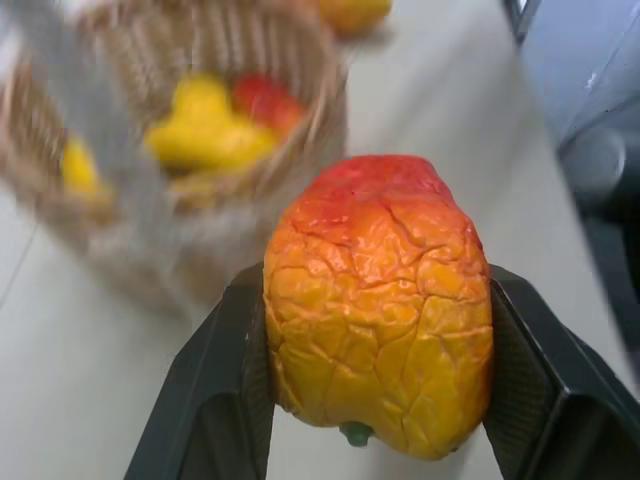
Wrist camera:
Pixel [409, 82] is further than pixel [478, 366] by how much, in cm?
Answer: 26.1 centimeters
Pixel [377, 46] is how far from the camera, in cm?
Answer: 35.5 centimeters
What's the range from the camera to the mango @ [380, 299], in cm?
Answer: 6.4 centimeters
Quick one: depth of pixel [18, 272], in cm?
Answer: 26.7 centimeters
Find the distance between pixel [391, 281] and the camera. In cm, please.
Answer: 6.5 centimeters
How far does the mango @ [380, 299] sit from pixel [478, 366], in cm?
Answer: 2.1 centimeters
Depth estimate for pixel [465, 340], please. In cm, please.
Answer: 6.5 centimeters
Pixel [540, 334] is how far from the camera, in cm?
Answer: 6.2 centimeters
